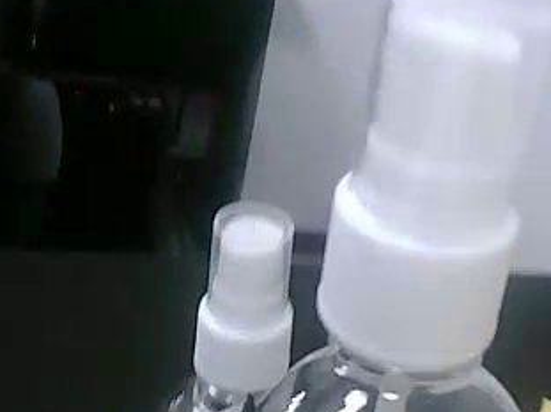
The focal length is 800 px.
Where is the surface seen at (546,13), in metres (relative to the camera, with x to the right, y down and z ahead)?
(0.367, -0.262, 1.093)

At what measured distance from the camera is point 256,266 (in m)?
0.175

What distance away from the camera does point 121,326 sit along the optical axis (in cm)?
42.0

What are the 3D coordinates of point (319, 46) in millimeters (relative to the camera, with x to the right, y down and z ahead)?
(86, -301, 1567)

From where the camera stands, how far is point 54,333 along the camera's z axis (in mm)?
405

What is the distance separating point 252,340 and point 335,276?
0.272 ft

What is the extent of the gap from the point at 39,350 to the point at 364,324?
319mm

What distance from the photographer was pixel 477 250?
0.310 feet

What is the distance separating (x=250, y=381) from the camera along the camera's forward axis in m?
0.189

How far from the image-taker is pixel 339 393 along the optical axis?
0.106m

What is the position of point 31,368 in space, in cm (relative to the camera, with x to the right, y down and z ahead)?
(-11.1, 7.5, 37.8)

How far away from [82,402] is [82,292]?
91 millimetres

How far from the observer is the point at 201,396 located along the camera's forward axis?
19.8 centimetres

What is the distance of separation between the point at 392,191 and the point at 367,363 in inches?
0.95

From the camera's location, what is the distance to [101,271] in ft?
1.527

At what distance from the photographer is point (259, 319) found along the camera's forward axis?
18.1 cm
